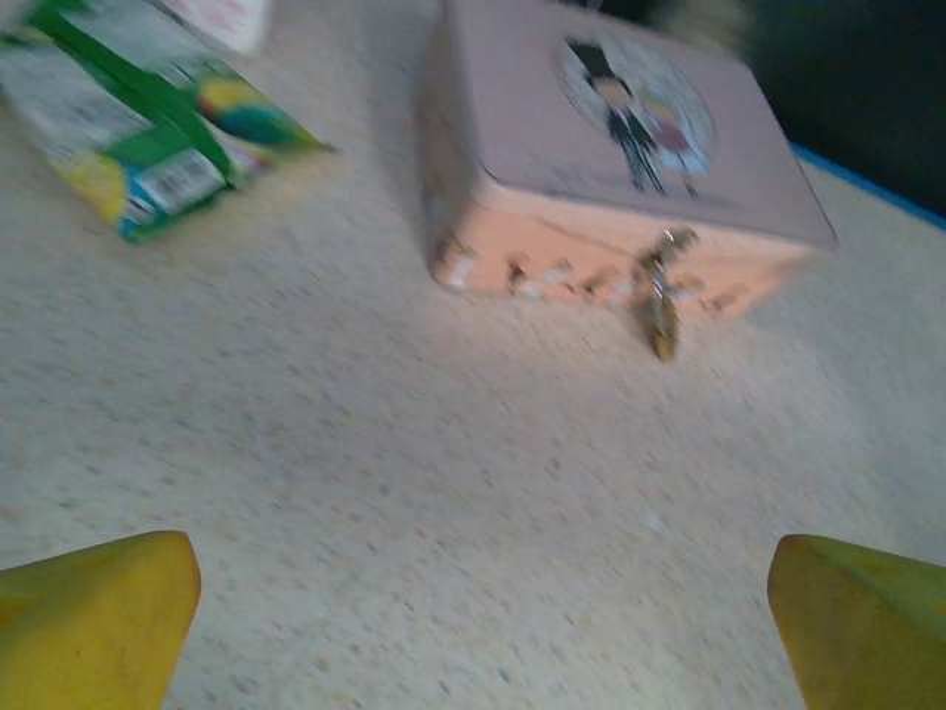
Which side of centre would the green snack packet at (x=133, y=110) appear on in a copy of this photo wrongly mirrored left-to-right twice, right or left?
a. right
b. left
b

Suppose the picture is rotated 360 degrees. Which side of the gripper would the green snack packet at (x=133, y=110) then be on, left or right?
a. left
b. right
a

